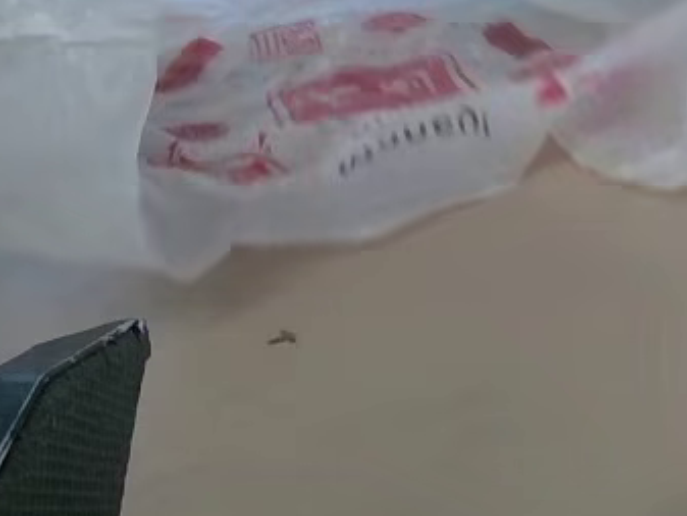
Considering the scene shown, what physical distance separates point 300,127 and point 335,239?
59 mm

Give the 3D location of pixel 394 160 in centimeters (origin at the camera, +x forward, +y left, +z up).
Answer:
(28.5, -1.8, 3.4)

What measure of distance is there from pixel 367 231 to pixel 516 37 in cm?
13.4

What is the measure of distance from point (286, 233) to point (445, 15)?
0.157m

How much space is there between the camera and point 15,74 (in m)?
0.225

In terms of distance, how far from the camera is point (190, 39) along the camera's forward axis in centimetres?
38.3

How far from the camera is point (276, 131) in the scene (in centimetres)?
30.5

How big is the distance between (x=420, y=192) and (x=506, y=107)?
0.049 m

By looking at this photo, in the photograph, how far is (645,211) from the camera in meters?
0.258

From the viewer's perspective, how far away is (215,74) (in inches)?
14.39

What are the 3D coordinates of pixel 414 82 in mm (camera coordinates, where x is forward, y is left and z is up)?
(318, -28, 69)

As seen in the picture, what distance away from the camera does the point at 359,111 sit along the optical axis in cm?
30.4

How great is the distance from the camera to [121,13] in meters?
0.228

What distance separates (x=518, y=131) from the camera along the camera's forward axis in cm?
29.8

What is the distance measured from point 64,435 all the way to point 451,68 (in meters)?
0.276

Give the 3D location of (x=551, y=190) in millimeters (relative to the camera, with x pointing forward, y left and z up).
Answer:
(278, -72, 23)

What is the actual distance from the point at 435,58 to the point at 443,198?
82 millimetres

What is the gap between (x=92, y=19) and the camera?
22.7cm
